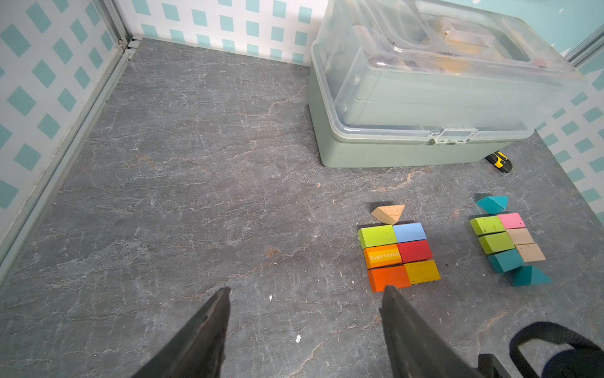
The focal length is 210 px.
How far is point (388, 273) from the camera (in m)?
0.330
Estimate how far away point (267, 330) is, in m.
0.276
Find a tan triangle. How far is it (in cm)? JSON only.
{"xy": [388, 213], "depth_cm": 36.5}
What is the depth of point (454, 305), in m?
0.343
